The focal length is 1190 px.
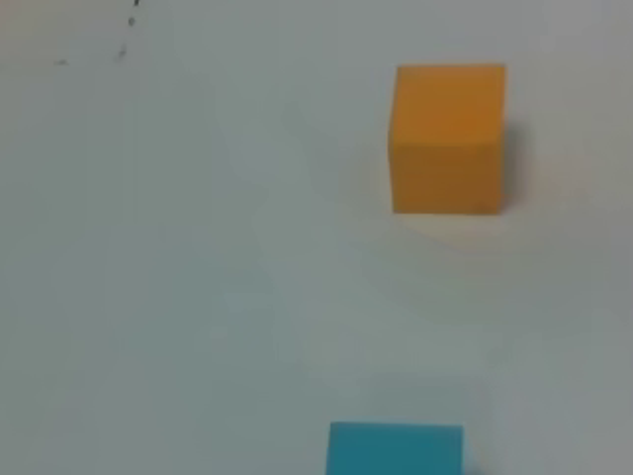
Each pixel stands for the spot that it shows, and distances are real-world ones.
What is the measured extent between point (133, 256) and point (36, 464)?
10.0cm

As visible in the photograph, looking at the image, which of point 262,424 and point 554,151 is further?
point 554,151

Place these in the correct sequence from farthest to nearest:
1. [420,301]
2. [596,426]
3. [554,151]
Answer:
[554,151] > [420,301] > [596,426]

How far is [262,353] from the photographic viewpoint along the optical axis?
441 mm

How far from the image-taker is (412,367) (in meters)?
0.43

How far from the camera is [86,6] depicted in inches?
23.35

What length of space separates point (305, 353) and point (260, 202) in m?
0.08

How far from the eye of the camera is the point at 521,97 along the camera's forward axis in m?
0.51

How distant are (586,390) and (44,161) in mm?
254

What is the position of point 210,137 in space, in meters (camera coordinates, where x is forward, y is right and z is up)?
(0.521, -0.046, 0.043)

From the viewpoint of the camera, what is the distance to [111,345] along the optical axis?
0.45 meters

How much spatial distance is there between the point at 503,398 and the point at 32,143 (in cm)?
24.5

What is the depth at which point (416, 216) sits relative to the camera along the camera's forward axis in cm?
47.7

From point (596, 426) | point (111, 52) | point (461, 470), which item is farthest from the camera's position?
point (111, 52)

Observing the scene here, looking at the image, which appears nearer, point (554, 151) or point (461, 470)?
point (461, 470)

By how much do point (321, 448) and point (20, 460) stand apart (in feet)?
0.36

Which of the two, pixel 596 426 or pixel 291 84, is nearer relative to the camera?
pixel 596 426

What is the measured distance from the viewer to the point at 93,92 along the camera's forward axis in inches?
21.71

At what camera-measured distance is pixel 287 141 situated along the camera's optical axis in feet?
1.69

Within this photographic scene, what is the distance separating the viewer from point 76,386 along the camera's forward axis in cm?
44.0

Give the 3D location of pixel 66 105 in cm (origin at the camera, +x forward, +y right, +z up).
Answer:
(54.7, -11.5, 6.1)

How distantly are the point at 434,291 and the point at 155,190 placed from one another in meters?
0.13

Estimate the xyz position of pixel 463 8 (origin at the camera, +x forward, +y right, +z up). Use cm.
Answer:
(55.6, 6.5, 10.2)
